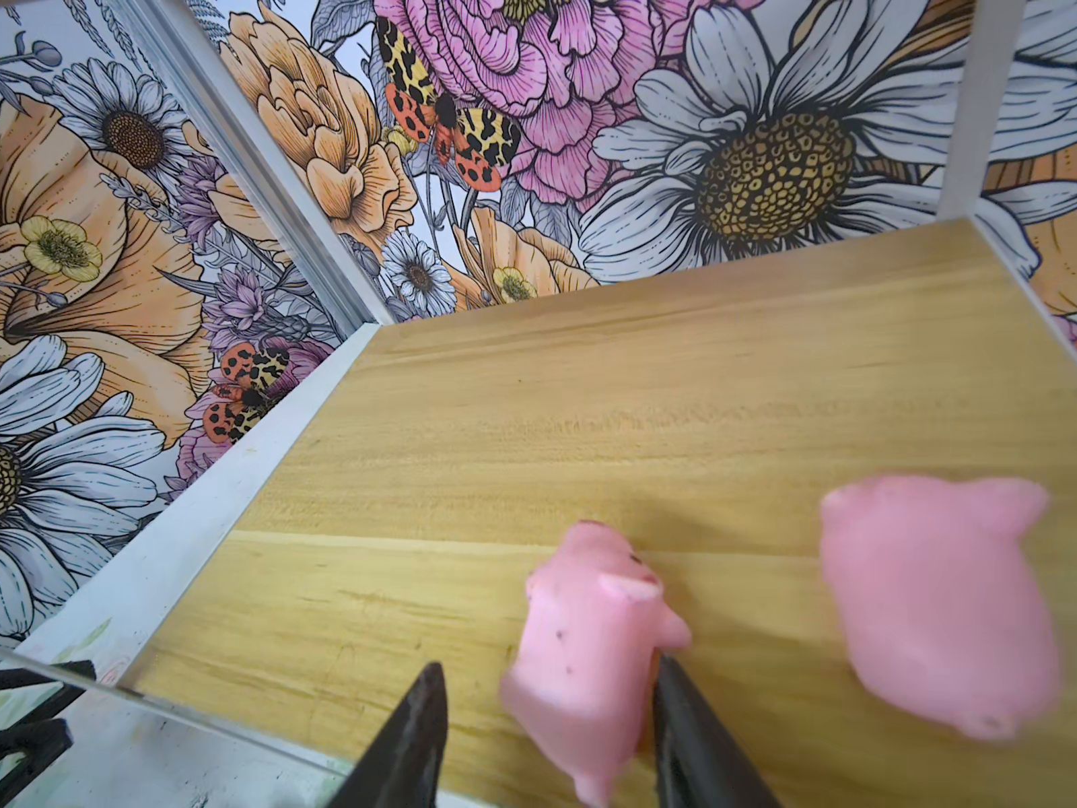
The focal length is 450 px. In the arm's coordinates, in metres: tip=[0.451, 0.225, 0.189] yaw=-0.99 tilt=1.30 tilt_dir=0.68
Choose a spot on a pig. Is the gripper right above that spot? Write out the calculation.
Pig: at (581, 630)
Where the gripper would land: (544, 687)
Offset right in the picture ~ 0.012 m
Offset up in the picture ~ 0.004 m
Picture right, in the arm's axes = (cos(yaw), sin(yaw)) = (cos(-0.99), sin(-0.99)) = (0.549, -0.836)
Picture up, in the arm's axes = (-sin(yaw), cos(yaw)) = (0.836, 0.549)
Move = offset right * picture right + offset up * picture up = 0.012 * (0.549, -0.836) + 0.004 * (0.836, 0.549) = (0.010, -0.008) m
Target = tip + move = (0.451, 0.225) + (0.010, -0.008) = (0.461, 0.217) m
Distance to move = sqrt(0.010**2 + (-0.008)**2) = 0.013 m
Lined up (within 0.02 m)? 0.013 < 0.02, so yes
